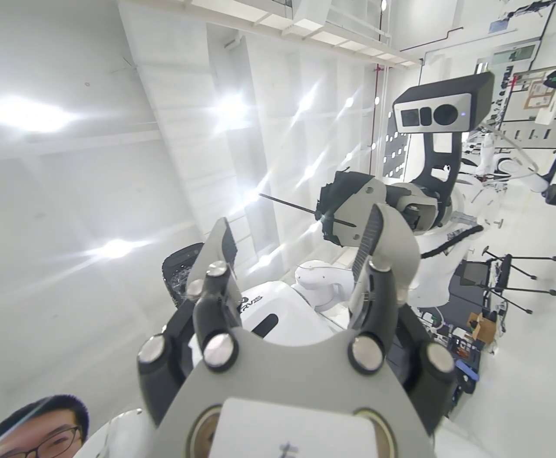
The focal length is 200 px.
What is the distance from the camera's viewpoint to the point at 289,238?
4.512 metres

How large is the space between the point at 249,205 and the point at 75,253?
214.8 cm

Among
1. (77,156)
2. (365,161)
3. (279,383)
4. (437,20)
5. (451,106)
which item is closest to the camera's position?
(279,383)

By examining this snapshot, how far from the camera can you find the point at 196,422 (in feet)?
0.160

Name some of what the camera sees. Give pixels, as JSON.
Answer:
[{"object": "zip tie", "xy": [295, 206]}]

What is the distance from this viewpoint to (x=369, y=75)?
4.981 metres

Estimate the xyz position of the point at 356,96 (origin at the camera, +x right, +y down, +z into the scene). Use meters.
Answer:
(1.565, -2.984, 4.859)

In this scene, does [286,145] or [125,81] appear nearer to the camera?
[125,81]

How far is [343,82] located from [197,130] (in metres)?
3.608

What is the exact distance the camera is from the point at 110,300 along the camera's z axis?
2359mm

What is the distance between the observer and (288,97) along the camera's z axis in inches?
134.05

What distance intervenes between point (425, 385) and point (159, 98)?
2770 millimetres

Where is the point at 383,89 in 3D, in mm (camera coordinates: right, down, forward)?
(2483, -3496, 5387)

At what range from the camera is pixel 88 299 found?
2.186 meters

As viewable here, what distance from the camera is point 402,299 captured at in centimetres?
8.1

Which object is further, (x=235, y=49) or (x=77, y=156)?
(x=235, y=49)

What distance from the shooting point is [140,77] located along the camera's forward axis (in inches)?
76.66

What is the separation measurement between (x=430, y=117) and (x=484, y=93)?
0.036 meters
